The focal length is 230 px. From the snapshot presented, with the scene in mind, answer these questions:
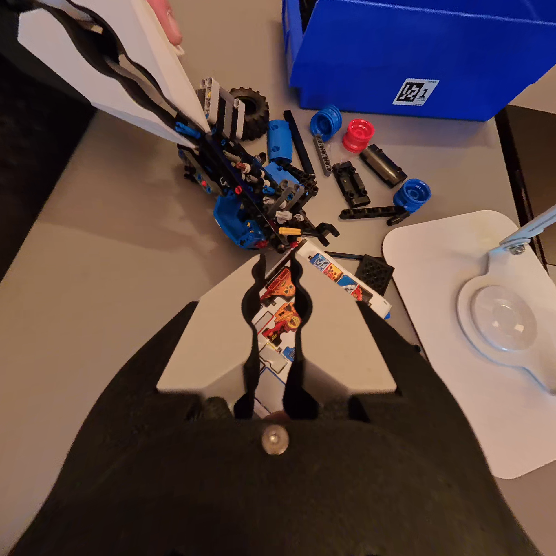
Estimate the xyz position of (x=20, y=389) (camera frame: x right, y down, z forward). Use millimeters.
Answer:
(-192, 83, 174)

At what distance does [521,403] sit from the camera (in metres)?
0.201

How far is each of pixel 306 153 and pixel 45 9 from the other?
20.9 centimetres

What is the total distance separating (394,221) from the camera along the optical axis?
9.77 inches

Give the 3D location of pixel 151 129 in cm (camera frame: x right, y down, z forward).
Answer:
(-8.2, -9.6, 15.1)

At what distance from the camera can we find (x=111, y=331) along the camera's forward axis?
19.3 centimetres

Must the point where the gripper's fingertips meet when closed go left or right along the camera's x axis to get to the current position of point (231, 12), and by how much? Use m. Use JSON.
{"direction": "left", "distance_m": 0.070}

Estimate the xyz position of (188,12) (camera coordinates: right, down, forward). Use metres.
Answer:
(-0.129, -0.383, 0.336)

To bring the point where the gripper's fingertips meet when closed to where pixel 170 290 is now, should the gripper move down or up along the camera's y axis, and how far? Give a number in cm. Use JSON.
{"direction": "down", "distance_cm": 2.6}

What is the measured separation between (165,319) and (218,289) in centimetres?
12.6

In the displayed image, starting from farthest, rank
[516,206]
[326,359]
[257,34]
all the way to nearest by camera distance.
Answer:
[257,34], [516,206], [326,359]

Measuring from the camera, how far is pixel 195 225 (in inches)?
9.12

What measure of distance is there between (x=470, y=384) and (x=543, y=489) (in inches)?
3.48

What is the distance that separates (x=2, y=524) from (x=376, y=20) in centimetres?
47.4

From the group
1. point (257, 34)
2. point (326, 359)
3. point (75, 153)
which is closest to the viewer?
point (326, 359)

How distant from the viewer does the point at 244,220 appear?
0.176m

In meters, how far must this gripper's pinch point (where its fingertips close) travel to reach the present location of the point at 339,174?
0.162

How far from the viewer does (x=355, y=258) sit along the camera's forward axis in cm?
23.4

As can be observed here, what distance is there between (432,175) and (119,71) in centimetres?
31.9

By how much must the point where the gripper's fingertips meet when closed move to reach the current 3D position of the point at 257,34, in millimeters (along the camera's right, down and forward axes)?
(-30, -337, 184)

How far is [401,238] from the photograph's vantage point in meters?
0.246

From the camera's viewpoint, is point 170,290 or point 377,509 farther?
point 170,290

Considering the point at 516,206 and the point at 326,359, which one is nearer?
the point at 326,359

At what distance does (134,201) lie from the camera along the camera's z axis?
0.233 metres

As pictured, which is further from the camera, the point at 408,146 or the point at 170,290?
the point at 408,146

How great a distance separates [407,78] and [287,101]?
137mm

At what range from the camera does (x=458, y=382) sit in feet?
0.665
